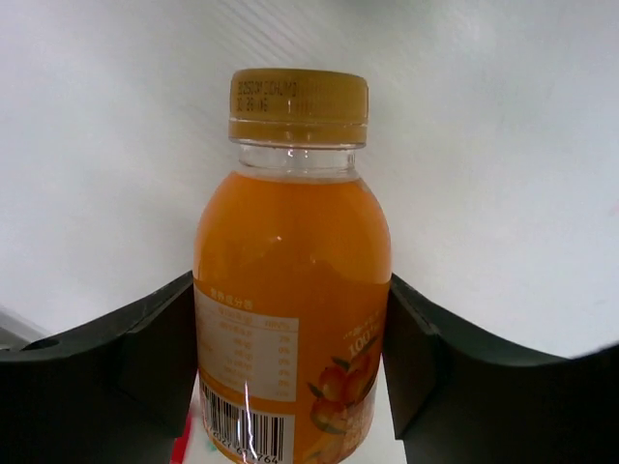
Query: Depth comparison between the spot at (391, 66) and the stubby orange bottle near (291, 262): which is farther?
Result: spot at (391, 66)
